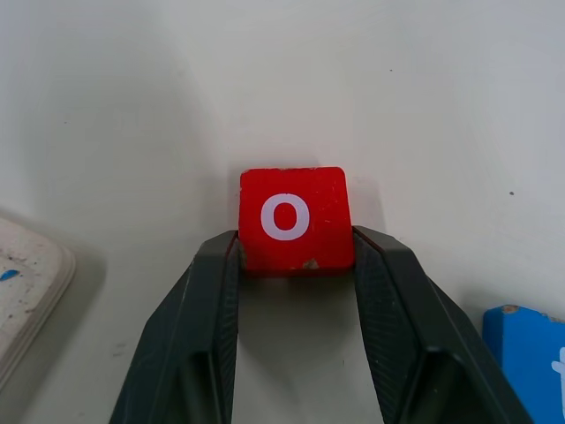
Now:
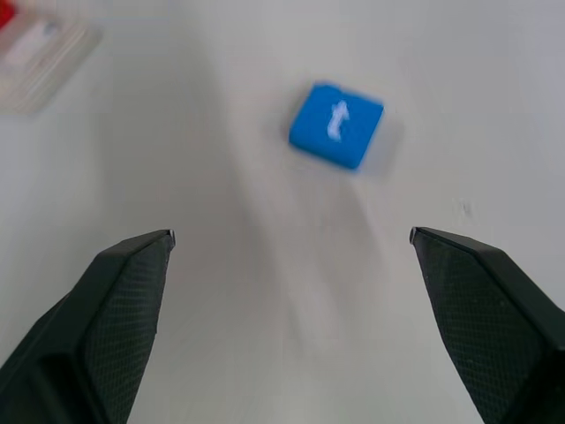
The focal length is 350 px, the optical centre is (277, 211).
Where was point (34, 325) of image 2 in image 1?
on the gripper
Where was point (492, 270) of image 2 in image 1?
on the gripper
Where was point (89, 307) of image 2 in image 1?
on the gripper
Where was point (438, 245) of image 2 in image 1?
on the gripper
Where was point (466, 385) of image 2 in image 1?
on the gripper
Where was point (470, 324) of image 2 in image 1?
on the gripper
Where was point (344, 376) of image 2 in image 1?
out of view
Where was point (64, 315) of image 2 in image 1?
on the gripper
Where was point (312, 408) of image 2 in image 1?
out of view
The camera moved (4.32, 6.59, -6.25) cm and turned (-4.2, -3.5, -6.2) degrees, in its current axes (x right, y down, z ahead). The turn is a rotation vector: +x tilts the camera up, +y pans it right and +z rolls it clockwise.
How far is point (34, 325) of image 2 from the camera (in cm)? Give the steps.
Match in image 1: it moves with the camera, so can't triangulate
Depth by eye ≈ 6.1 cm
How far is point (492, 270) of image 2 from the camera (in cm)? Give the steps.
Match in image 1: it moves with the camera, so can't triangulate
Depth by eye ≈ 6.9 cm
